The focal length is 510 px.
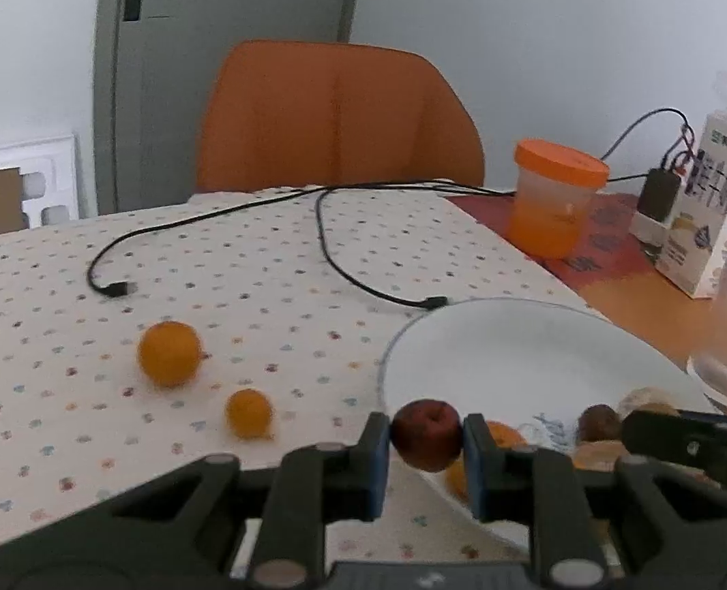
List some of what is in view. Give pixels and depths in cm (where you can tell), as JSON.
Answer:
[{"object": "small dark red fruit", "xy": [427, 434], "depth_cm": 14.1}, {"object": "black cable", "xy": [322, 240]}, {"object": "white plate", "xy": [504, 355], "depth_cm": 31.8}, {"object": "small orange", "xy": [249, 411], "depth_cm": 24.9}, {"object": "orange chair", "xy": [337, 117], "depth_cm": 77.6}]

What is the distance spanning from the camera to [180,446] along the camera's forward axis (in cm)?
24.3

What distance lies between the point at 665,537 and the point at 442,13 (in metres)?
1.430

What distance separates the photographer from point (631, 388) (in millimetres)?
295

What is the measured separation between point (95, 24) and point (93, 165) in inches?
18.08

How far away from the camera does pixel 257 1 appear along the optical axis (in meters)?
1.449

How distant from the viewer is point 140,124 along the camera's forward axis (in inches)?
58.25

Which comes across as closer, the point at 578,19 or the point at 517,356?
the point at 517,356

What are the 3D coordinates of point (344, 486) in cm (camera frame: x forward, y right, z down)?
(9.8, -0.5, 3.9)

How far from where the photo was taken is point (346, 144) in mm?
792

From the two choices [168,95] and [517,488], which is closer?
[517,488]

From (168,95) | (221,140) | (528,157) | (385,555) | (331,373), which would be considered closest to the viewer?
(385,555)

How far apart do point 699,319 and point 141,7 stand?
5.330ft

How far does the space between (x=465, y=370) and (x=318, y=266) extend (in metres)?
0.172

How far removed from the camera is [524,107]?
3.458ft

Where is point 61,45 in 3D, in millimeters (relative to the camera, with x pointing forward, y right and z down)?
(1216, -954, -757)

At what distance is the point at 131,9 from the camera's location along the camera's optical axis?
126.4 centimetres

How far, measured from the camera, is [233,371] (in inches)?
11.80
